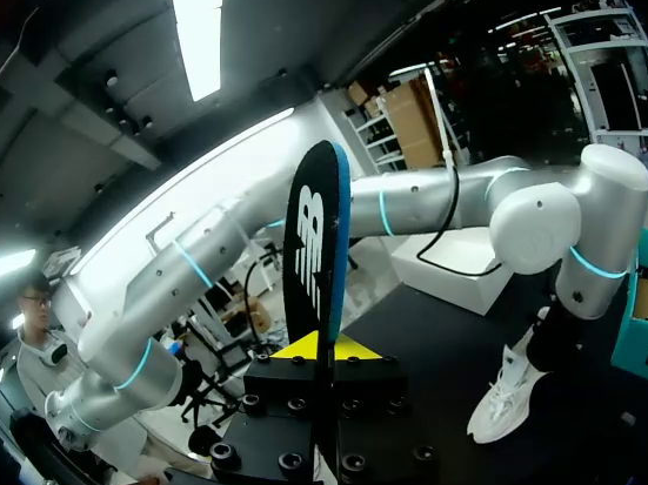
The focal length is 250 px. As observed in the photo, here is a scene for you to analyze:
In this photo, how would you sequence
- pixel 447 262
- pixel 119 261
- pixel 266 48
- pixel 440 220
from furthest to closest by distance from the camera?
pixel 119 261, pixel 266 48, pixel 447 262, pixel 440 220

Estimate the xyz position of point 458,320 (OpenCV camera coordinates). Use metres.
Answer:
(0.381, 0.221, 0.611)

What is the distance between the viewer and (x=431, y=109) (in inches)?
114.37

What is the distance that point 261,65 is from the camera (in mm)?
3442

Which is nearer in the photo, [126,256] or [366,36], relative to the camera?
[366,36]

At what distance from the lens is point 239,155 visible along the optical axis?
14.305ft

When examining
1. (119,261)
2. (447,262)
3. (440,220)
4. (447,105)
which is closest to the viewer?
(440,220)

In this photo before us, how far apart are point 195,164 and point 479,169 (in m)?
4.78

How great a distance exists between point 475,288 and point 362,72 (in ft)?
16.84

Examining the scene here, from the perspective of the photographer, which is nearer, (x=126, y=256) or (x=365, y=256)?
(x=365, y=256)

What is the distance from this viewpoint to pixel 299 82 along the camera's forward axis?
4.46 m

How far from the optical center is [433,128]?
9.813ft

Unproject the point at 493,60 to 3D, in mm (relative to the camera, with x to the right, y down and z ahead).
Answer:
(2482, -2708, 2271)

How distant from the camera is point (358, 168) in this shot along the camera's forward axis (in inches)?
200.80

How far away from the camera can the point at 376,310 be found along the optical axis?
0.87 m

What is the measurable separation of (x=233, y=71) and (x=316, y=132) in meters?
2.15

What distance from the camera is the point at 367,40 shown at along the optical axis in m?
3.09

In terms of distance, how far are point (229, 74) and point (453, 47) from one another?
144.19 inches

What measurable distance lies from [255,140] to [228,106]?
939mm

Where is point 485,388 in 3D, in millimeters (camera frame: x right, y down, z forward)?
(351, 319, 390)

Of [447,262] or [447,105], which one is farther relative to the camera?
[447,105]

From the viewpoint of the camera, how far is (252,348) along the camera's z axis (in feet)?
7.13

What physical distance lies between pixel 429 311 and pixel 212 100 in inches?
184.37
